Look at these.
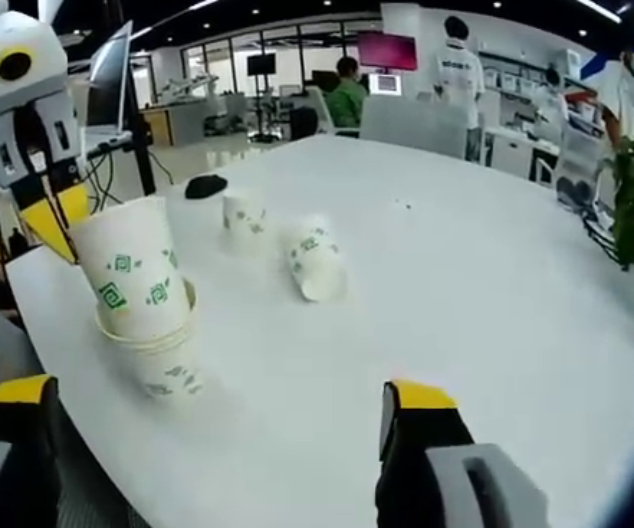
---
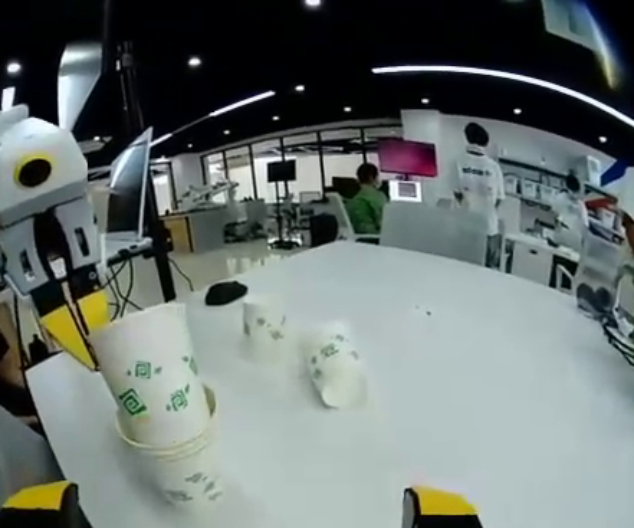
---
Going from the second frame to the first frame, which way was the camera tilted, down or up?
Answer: down
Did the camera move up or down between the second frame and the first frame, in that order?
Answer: down
